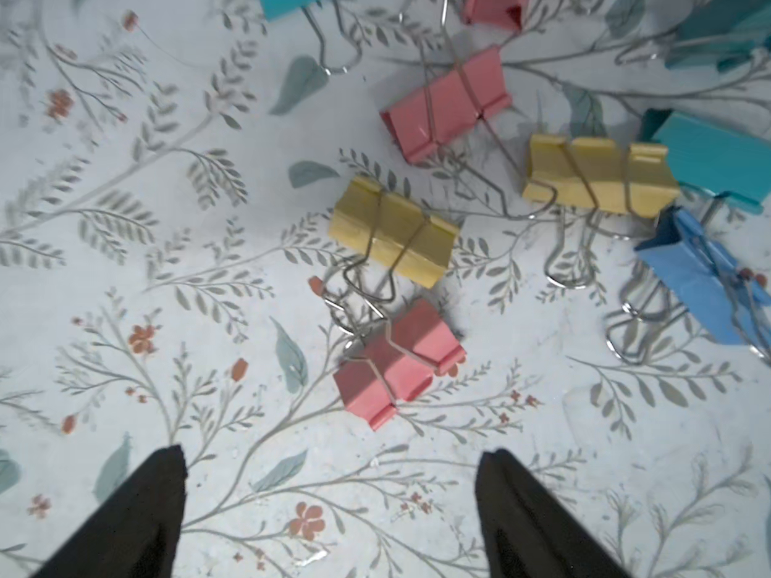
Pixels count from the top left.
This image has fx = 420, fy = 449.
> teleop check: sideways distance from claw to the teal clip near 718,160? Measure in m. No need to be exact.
0.15 meters right.
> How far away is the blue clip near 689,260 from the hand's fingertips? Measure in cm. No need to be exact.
15 centimeters.
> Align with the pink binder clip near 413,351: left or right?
Right.
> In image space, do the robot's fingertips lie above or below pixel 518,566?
Above.
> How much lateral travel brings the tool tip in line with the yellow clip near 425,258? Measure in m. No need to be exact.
0.03 meters right.
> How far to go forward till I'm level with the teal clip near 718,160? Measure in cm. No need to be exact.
10 centimeters.
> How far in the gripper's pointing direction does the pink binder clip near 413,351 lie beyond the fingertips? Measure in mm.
69 millimeters.
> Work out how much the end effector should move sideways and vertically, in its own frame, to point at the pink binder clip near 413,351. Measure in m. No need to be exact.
0.03 meters right, 0.03 meters down.
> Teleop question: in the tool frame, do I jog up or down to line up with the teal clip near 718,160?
Up.
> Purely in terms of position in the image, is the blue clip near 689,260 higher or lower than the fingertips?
Higher.
